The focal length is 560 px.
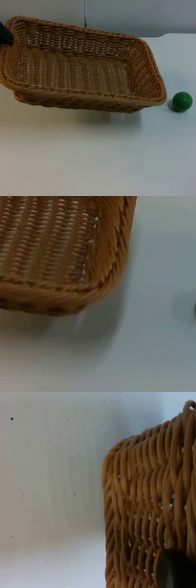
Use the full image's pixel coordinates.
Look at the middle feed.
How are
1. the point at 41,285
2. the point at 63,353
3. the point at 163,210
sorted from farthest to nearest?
the point at 163,210 > the point at 63,353 > the point at 41,285

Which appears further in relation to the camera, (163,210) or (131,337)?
(163,210)

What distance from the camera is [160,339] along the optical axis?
517 millimetres

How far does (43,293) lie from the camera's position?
0.441 m

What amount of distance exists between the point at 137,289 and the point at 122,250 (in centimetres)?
9.7

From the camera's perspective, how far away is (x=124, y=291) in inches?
22.44

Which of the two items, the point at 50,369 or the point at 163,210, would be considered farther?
the point at 163,210

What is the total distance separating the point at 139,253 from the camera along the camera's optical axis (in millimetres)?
609

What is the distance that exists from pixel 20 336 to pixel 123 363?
0.109m

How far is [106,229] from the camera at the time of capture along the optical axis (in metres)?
0.534

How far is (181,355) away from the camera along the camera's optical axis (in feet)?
1.639

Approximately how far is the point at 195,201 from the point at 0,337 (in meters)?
0.279

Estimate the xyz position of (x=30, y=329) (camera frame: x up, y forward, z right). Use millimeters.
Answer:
(-35, 552, -66)

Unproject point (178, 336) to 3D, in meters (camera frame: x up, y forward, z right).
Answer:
(-0.040, 0.516, 0.075)

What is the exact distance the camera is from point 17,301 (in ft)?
1.490

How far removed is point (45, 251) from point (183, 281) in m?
0.142

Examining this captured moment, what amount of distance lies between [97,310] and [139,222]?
0.143 metres

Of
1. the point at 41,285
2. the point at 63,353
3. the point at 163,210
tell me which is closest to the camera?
the point at 41,285

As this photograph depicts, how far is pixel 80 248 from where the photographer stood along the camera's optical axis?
571mm

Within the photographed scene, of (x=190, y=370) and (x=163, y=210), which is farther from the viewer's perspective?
(x=163, y=210)

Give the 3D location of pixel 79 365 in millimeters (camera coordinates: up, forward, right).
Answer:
(-65, 510, -16)

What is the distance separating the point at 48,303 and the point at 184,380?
135 millimetres

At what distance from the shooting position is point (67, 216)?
60.6 cm
